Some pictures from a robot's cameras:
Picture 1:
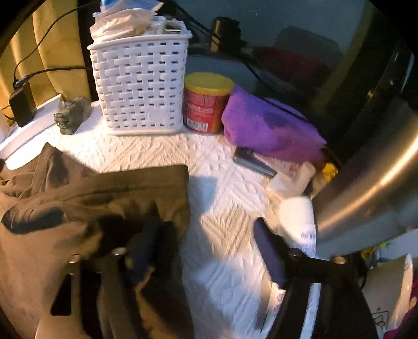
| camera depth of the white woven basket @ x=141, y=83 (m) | 0.120 |
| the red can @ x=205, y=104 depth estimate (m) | 0.153 |
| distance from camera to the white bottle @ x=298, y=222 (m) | 0.109 |
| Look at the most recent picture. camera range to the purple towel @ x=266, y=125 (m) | 0.148 |
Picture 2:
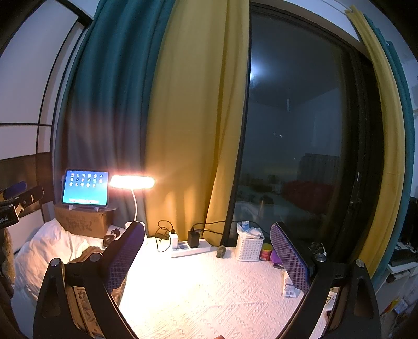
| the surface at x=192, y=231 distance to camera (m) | 0.636 |
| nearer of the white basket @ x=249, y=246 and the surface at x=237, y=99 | surface at x=237, y=99 |
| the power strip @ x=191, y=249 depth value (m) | 0.620 |
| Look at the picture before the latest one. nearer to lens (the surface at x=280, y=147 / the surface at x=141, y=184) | surface at x=141, y=184 |
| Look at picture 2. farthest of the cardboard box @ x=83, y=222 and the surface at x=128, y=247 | cardboard box @ x=83, y=222 |
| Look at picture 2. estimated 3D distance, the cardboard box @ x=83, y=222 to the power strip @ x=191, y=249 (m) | 0.483 |
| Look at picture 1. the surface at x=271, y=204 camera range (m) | 0.147 |
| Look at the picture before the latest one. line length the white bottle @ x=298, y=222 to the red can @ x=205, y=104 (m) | 0.139 |
